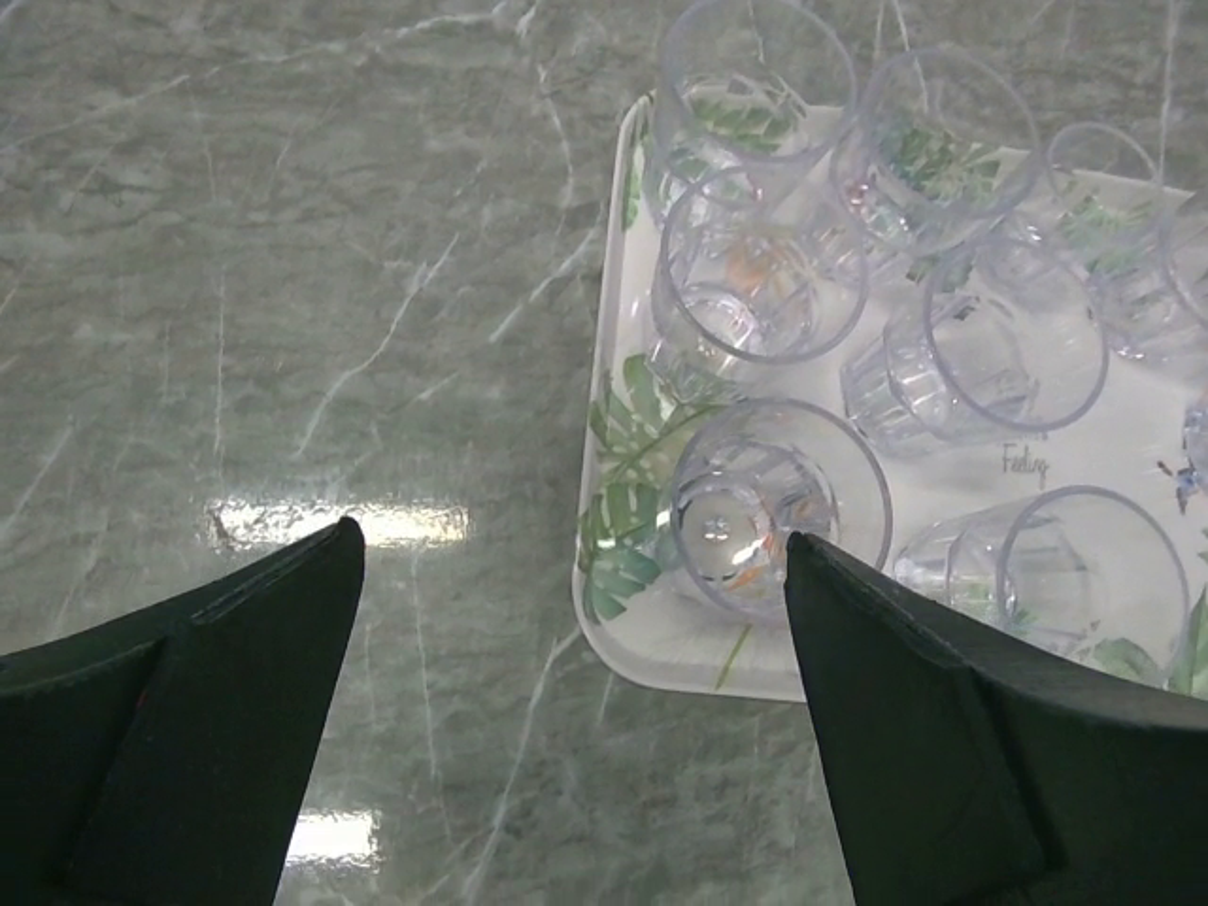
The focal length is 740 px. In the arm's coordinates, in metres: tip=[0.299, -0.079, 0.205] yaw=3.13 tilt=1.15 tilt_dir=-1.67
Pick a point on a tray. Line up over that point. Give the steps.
Tray: pixel (652, 633)
Going straight down, the gripper lands at: (502, 604)
Error right in the picture ≈ 0.068 m
Error up in the picture ≈ -0.011 m
Picture right, in the arm's axes = (cos(yaw), sin(yaw)) = (cos(3.13), sin(3.13)) = (-1.000, 0.012)
Picture up, in the arm's axes = (-sin(yaw), cos(yaw)) = (-0.012, -1.000)
Move = error right × picture right + error up × picture up = 0.068 × (-1.000, 0.012) + (-0.011) × (-0.012, -1.000) = (-0.068, 0.012) m
Target = tip + move = (0.299, -0.079) + (-0.068, 0.012) = (0.231, -0.067) m
Distance to move = √((-0.068)² + 0.012²) = 0.069 m
Already lined up (within 0.02 m)? 0.069 ≥ 0.02, so no
